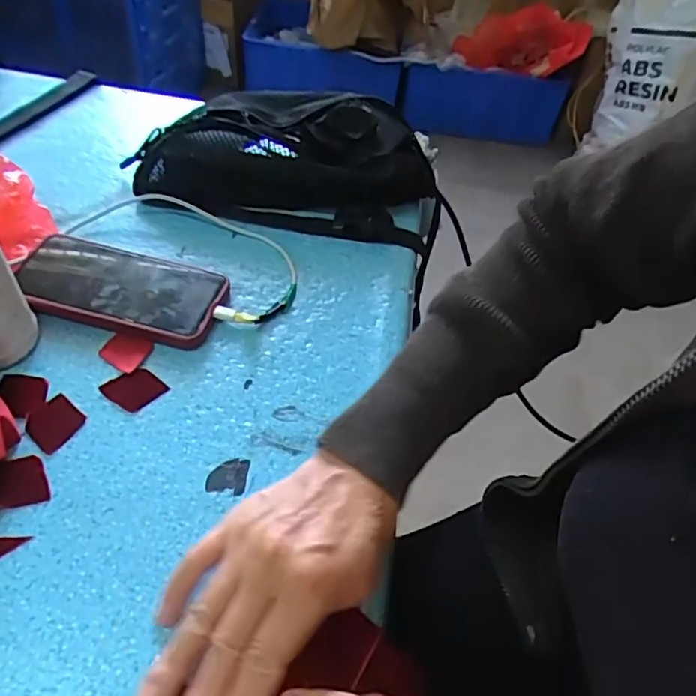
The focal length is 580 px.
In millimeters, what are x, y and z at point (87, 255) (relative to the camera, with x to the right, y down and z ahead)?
(-211, -75, 469)

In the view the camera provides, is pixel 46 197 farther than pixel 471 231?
No

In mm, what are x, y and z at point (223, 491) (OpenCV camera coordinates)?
(-79, 91, 369)

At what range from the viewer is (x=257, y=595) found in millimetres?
290

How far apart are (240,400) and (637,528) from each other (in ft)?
0.89

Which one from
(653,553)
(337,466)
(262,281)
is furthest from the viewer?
(262,281)

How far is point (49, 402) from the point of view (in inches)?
15.71

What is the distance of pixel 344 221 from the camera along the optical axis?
0.53 metres

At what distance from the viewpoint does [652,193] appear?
0.30 meters

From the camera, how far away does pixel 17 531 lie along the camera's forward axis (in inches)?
13.46

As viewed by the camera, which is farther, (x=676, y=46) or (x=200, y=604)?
(x=676, y=46)

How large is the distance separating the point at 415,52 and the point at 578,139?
0.75 metres

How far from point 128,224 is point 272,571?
36.3 centimetres

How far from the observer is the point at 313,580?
28.2 cm

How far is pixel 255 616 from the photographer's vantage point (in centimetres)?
28.9

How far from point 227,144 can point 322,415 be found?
27.0 cm

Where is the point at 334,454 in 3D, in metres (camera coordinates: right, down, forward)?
(-0.008, 0.063, 0.339)

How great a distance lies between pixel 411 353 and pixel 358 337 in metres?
0.10

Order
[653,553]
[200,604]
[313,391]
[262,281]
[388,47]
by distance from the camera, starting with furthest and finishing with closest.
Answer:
[388,47] > [262,281] > [313,391] > [200,604] > [653,553]

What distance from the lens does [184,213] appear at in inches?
20.73

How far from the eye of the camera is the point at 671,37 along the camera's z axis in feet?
5.32

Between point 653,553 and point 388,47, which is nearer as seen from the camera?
point 653,553

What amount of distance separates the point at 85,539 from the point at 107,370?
0.417ft
